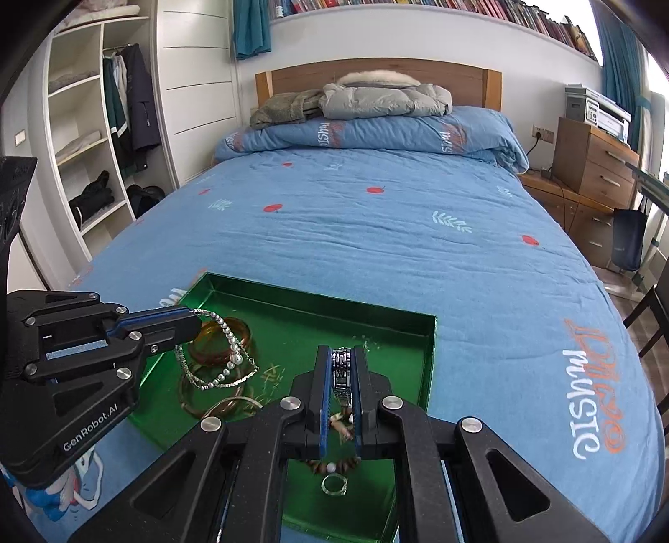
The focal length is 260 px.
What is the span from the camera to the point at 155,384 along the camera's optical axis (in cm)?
22.5

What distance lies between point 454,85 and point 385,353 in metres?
1.57

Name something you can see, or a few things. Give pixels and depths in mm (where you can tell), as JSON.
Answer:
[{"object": "pearl-and-chain necklace", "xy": [228, 355]}, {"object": "green tray", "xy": [293, 297], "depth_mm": 294}, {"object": "brown bead bracelet", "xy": [330, 464]}, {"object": "small clear ring", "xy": [333, 485]}, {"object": "wardrobe", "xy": [96, 146]}, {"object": "silver metal watch band", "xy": [343, 372]}]

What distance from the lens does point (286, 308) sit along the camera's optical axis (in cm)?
30.7

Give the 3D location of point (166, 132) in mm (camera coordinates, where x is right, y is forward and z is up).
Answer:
(-974, 1005, 853)

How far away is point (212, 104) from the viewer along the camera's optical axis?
1.25 m

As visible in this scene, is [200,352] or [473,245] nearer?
[200,352]

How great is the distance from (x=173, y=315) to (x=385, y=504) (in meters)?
0.20

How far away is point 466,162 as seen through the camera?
0.88 metres

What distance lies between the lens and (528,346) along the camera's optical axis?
24.2cm

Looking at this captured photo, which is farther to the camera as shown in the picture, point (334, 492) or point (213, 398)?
point (213, 398)

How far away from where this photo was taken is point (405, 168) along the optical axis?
76.6 centimetres

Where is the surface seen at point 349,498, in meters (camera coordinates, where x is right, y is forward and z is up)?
(0.007, 0.150, -0.166)

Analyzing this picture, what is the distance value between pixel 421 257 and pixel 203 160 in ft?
5.21

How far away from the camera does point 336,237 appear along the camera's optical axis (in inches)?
17.36

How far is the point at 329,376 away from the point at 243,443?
0.144 ft

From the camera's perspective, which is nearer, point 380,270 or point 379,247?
point 380,270

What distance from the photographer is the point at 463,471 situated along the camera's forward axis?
0.05 meters
